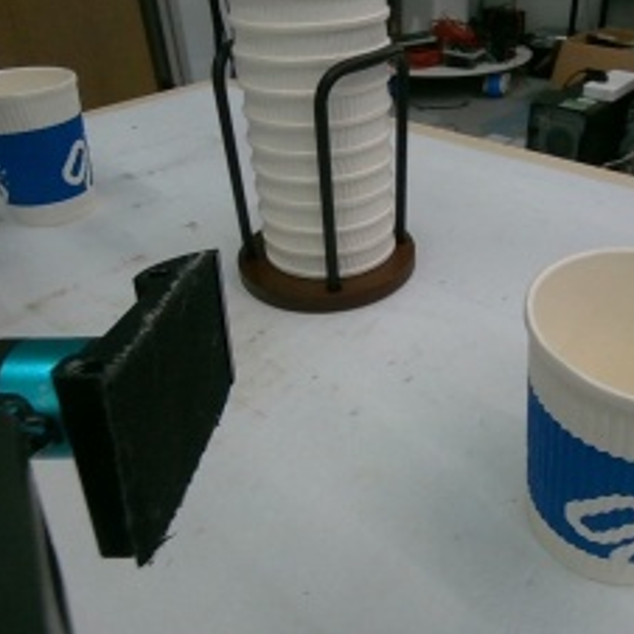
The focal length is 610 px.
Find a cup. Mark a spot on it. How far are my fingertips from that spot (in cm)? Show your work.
Where the fingertips would meet: at (446, 354), depth ≈ 11.2 cm
Cup: at (626, 475), depth ≈ 16.2 cm
Forward = object depth - fingertip depth = 16.2 - 11.2 = 5.0 cm
Right of the fingertips ≈ 5.2 cm
Down from the fingertips ≈ 3.5 cm
Distance = sqrt(forward^2 + right^2 + down^2) = sqrt(5.0^2 + 5.2^2 + 3.5^2) = 8.0 cm
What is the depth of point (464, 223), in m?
0.419
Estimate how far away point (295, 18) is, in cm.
26.4
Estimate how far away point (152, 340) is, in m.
0.077
